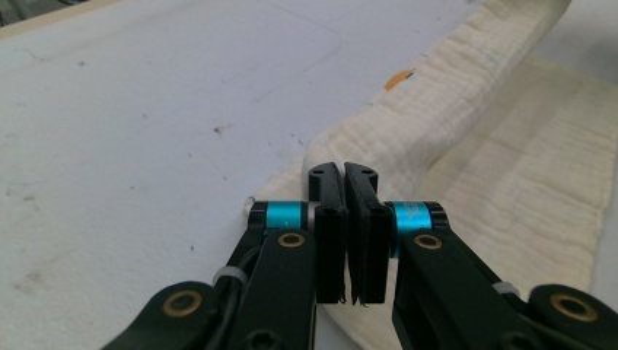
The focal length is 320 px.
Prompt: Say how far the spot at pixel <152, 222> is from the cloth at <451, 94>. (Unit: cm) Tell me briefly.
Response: 18.6 centimetres or so.

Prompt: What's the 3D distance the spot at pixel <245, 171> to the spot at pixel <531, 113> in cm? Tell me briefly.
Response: Best guess: 22.1 centimetres.

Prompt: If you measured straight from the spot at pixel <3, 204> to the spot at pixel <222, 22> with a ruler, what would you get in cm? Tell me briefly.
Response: Just about 24.2 centimetres.

